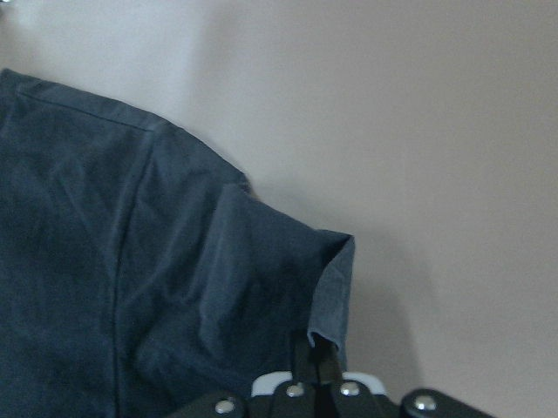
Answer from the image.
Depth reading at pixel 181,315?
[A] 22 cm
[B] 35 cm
A
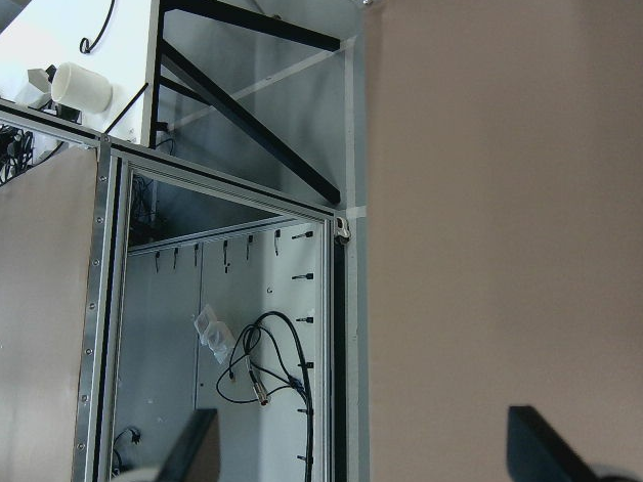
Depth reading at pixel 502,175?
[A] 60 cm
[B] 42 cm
B
